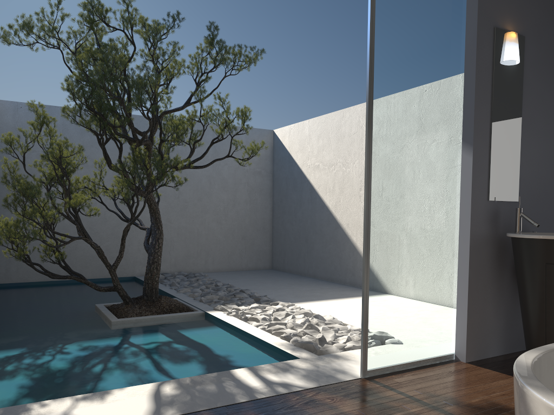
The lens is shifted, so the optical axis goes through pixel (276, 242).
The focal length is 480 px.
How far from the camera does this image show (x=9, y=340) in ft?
13.9

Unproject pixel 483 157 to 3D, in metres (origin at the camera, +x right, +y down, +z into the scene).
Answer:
(1.53, -0.63, 3.54)

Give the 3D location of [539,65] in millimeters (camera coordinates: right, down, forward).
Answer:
(2084, -1405, 3804)

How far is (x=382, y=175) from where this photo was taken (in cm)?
322

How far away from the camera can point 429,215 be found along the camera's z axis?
3453mm

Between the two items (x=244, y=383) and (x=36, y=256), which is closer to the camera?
(x=244, y=383)

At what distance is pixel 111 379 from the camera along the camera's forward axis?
3.28 m

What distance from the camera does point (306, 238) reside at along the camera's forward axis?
27.8 ft

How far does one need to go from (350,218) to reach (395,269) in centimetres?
410

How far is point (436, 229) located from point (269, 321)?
205cm

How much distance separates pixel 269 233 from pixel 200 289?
2967mm

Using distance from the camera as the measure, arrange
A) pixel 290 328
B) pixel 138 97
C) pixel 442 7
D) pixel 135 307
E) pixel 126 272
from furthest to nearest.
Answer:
pixel 126 272 > pixel 135 307 > pixel 290 328 > pixel 138 97 > pixel 442 7

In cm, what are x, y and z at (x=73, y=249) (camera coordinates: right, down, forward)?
(-329, 13, 773)

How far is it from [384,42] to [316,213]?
5.09m

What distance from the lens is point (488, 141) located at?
3.55 metres

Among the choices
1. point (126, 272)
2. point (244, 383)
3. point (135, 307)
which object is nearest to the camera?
point (244, 383)

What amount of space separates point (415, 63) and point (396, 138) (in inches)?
21.8

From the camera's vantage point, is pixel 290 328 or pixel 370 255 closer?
pixel 370 255

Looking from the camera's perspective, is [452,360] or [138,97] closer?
[452,360]

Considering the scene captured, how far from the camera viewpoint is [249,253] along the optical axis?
30.5ft

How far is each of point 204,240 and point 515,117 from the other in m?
6.12

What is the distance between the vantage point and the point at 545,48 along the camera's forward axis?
3834 mm

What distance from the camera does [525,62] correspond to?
3.71 metres
